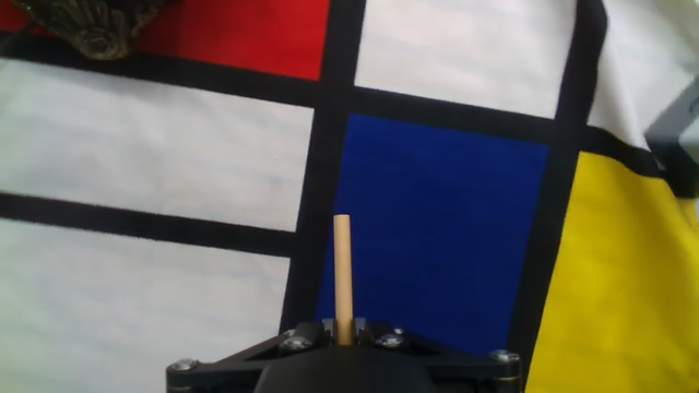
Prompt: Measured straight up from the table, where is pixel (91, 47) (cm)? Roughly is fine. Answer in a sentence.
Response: Measured up from the table, pixel (91, 47) is at 4cm.

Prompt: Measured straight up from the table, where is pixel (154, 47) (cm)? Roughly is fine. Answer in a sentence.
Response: Pixel (154, 47) is 0cm above the table.

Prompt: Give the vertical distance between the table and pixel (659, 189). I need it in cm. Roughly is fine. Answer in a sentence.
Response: Measured up from the table, pixel (659, 189) is at 2cm.

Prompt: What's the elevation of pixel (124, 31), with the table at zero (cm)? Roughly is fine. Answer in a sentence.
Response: Relative to the table, the height of pixel (124, 31) is 3cm.

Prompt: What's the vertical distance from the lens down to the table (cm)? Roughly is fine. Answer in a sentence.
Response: The camera is 38cm above the table.

